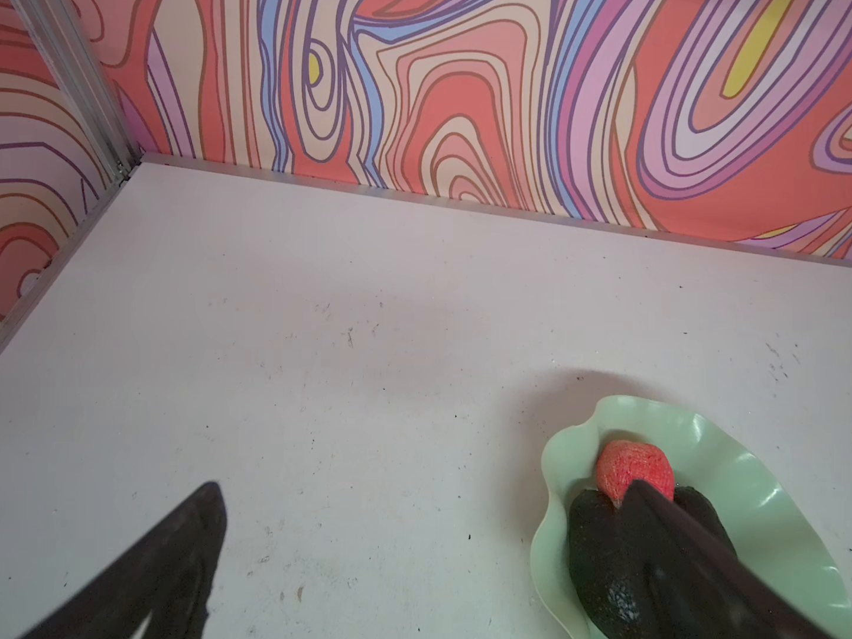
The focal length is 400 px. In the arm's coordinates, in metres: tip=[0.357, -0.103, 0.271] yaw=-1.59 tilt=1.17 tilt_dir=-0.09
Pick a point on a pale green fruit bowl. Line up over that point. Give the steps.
Pale green fruit bowl: pixel (776, 540)
Spot straight below the gripper: (360, 600)
Gap right in the picture ~ 0.317 m
Gap up in the picture ~ 0.030 m
Picture right, in the arm's axes = (cos(yaw), sin(yaw)) = (cos(-1.59), sin(-1.59)) = (-0.019, -1.000)
Picture up, in the arm's axes = (-sin(yaw), cos(yaw)) = (1.000, -0.019)
Move = gap right * picture right + gap up * picture up = 0.317 * (-0.019, -1.000) + 0.030 * (1.000, -0.019) = (0.024, -0.318) m
Target = tip + move = (0.357, -0.103) + (0.024, -0.318) = (0.381, -0.421) m
Length of the move = sqrt(0.024**2 + (-0.318)**2) = 0.319 m
Lined up already (within 0.02 m)? 0.319 >= 0.02, so no
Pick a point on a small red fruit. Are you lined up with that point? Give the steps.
Small red fruit: pixel (630, 461)
Spot straight below the gripper: (360, 600)
Gap right in the picture ~ 0.197 m
Gap up in the picture ~ 0.075 m
Picture right, in the arm's axes = (cos(yaw), sin(yaw)) = (cos(-1.59), sin(-1.59)) = (-0.019, -1.000)
Picture up, in the arm's axes = (-sin(yaw), cos(yaw)) = (1.000, -0.019)
Move = gap right * picture right + gap up * picture up = 0.197 * (-0.019, -1.000) + 0.075 * (1.000, -0.019) = (0.071, -0.198) m
Target = tip + move = (0.357, -0.103) + (0.071, -0.198) = (0.428, -0.301) m
Length of the move = sqrt(0.071**2 + (-0.198)**2) = 0.210 m
Lined up (within 0.02 m)? 0.210 >= 0.02, so no
